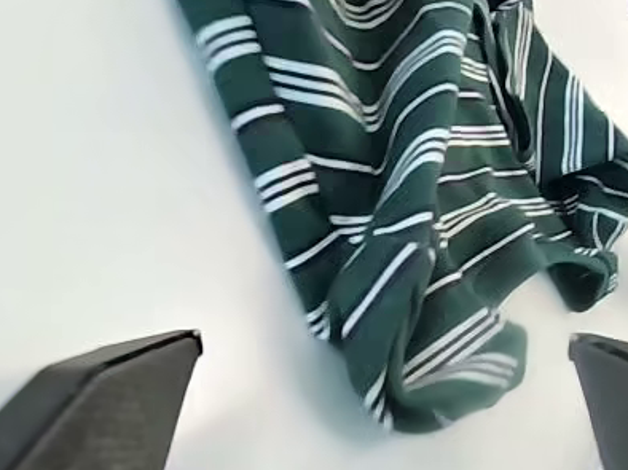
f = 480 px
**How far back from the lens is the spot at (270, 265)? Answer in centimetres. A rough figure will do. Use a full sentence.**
The camera sees the spot at (270, 265) at a depth of 14 centimeters.

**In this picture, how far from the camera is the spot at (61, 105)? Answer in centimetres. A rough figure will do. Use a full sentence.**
Judging by eye, the spot at (61, 105) is 12 centimeters from the camera.

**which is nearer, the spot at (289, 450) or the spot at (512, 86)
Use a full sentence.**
From the camera's viewpoint, the closer of the spot at (289, 450) and the spot at (512, 86) is the spot at (289, 450).

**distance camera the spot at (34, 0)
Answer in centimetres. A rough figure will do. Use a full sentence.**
The spot at (34, 0) is at a depth of 12 centimeters.

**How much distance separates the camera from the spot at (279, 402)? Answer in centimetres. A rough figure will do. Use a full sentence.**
Relative to the camera, the spot at (279, 402) sits at a depth of 13 centimeters.

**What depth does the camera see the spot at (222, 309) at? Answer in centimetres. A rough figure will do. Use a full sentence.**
Judging by eye, the spot at (222, 309) is 13 centimeters from the camera.

